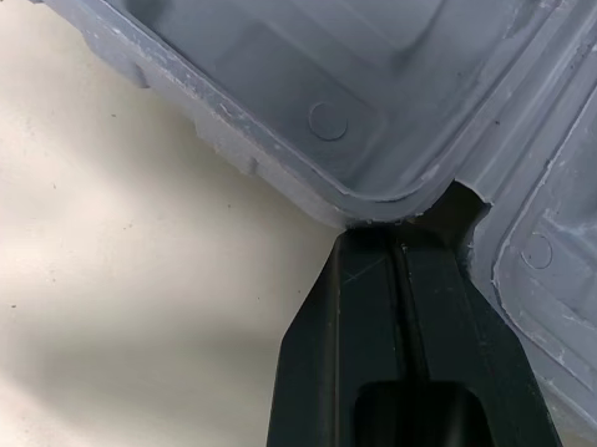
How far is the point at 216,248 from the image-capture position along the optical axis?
0.302ft

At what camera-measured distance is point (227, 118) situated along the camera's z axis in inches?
3.35

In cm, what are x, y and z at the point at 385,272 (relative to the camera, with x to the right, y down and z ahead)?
(1.3, 0.7, 7.2)

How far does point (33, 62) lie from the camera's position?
9.0cm

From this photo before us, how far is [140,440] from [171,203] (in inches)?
1.61

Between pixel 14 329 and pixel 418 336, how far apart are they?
2.66 inches

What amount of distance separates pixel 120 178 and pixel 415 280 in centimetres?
5.7

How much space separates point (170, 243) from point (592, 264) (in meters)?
0.09

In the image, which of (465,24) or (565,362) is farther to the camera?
(465,24)

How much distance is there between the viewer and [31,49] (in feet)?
0.29

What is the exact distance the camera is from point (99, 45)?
87 millimetres

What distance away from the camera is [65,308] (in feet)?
0.29

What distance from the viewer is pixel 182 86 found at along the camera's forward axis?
0.282 ft

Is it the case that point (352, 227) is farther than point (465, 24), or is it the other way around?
point (465, 24)

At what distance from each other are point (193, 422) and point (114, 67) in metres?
0.06

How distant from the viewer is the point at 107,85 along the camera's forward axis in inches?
3.55

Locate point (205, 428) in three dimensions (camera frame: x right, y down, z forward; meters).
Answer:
(-0.016, 0.036, 0.088)

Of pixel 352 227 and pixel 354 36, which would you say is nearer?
pixel 352 227

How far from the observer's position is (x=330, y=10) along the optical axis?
0.10 m

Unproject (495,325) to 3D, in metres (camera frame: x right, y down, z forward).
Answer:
(0.026, 0.014, 0.064)

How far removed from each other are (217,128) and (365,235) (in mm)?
33
